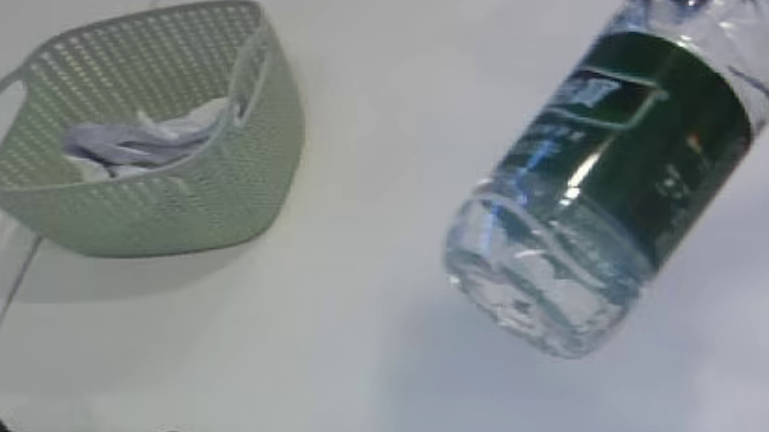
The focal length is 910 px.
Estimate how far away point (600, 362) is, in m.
0.475
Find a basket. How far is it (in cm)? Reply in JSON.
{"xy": [153, 64], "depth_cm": 66.9}
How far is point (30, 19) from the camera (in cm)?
88.7
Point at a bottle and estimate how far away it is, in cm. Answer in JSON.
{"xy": [559, 241], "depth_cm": 22.8}
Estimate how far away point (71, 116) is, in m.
0.679
